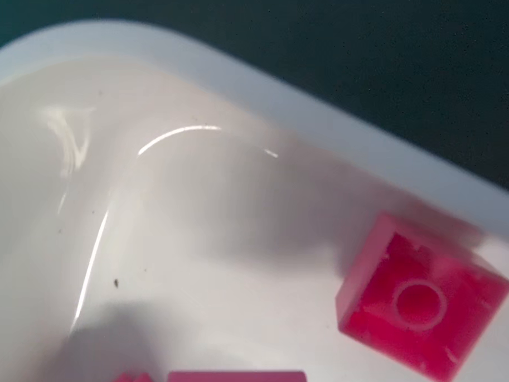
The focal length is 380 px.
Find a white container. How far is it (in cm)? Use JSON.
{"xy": [142, 204], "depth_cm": 13.2}
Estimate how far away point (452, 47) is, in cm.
10.1
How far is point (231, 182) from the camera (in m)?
0.123
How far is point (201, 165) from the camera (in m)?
0.125
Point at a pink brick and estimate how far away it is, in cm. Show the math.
Pixel: (421, 295)
Edges: (389, 356), (450, 241)
Size in pixels = sqrt((450 - 389)^2 + (356 - 241)^2) = 130 px
Actual size: about 3.3 cm
Depth = focal length * actual size / size in pixels = 380 * 3.3 / 130 = 9.6 cm
